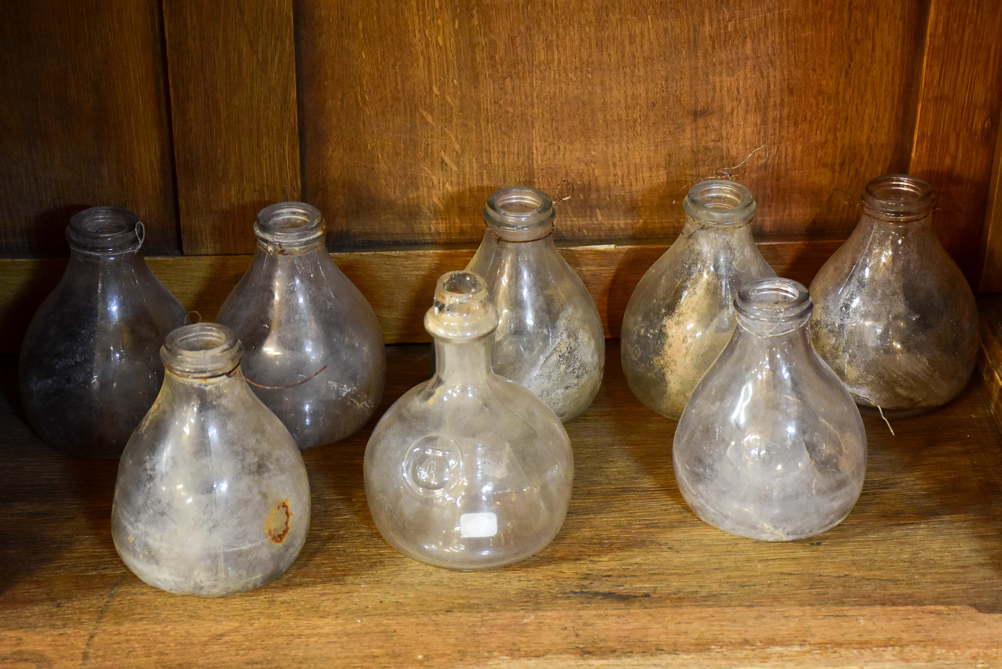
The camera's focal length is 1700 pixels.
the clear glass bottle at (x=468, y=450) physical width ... 4.7 in
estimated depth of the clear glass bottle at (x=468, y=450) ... 39.2 in
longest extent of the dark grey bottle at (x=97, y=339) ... 6.2 in
